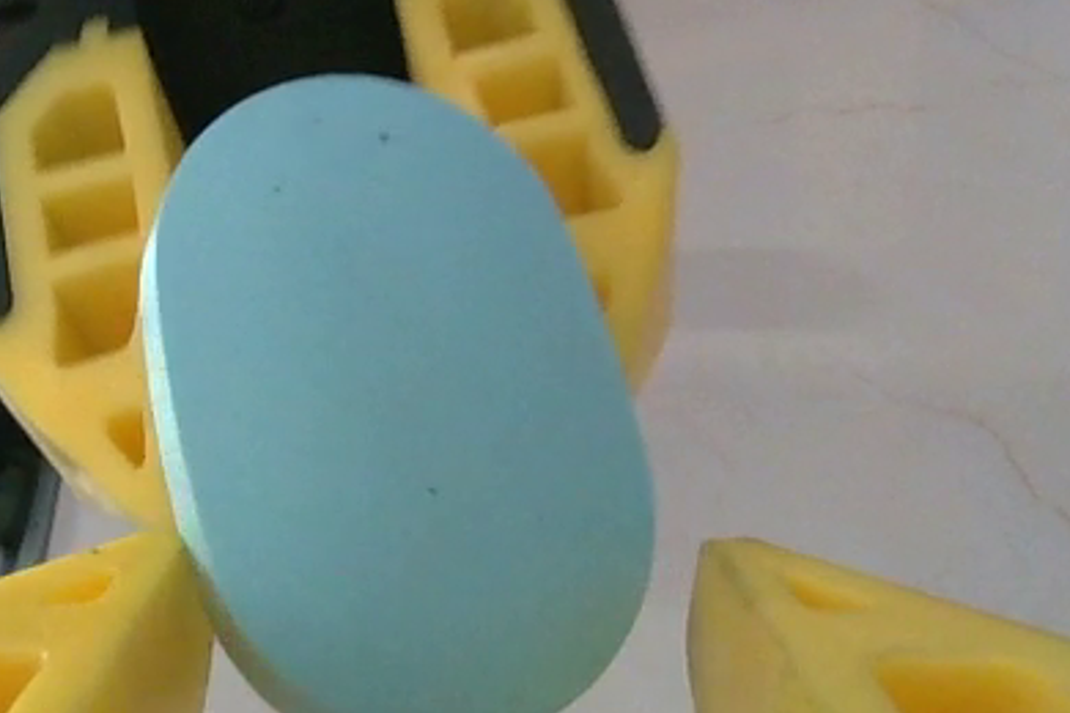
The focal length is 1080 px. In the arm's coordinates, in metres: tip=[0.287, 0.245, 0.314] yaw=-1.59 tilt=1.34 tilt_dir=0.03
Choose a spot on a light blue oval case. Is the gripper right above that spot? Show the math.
Light blue oval case: pixel (393, 407)
Where the gripper would land: (454, 589)
Offset right in the image ≈ -0.001 m
Offset up in the image ≈ 0.005 m
Image right, in the arm's axes = (cos(yaw), sin(yaw)) = (cos(-1.59), sin(-1.59)) = (-0.019, -1.000)
Image up, in the arm's axes = (-sin(yaw), cos(yaw)) = (1.000, -0.019)
Move = offset right · image right + offset up · image up = -0.001 · (-0.019, -1.000) + 0.005 · (1.000, -0.019) = (0.005, 0.001) m
Goal = tip + move = (0.287, 0.245) + (0.005, 0.001) = (0.292, 0.246) m
Length of the move = √(0.005² + 0.001²) = 0.005 m
Lined up (within 0.02 m)? 0.005 < 0.02, so yes
